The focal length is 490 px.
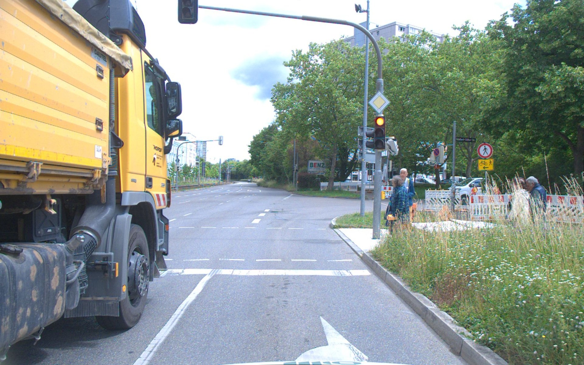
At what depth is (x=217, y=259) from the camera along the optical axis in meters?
9.71

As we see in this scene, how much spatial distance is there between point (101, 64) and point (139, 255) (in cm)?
204

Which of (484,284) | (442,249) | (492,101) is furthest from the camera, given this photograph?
(492,101)

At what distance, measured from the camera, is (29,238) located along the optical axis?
3.50 metres

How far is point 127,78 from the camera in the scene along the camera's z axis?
4698 mm

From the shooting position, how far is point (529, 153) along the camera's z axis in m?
23.8

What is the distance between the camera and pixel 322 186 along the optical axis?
5434 cm

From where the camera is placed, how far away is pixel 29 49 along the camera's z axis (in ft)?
9.15

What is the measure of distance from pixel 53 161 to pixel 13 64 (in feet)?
2.09

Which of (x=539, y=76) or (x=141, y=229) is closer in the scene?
(x=141, y=229)

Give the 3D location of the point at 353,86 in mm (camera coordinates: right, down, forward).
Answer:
(5985, -9370, 52046)

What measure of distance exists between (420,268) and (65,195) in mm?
4703

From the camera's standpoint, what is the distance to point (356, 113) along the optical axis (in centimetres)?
4480

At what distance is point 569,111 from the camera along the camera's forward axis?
17.3m

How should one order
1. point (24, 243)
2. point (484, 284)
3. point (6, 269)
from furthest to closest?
point (484, 284)
point (24, 243)
point (6, 269)

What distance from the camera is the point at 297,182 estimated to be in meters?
56.1

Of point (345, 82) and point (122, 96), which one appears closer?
point (122, 96)

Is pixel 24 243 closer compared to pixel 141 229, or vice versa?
pixel 24 243

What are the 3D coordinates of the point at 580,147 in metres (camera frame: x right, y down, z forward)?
(11.74, -1.26, 20.34)

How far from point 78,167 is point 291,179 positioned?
63660mm

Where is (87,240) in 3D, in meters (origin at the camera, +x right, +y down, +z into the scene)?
(-1.81, 0.50, 4.24)

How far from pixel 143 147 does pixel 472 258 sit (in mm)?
4213

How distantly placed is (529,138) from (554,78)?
7465 mm
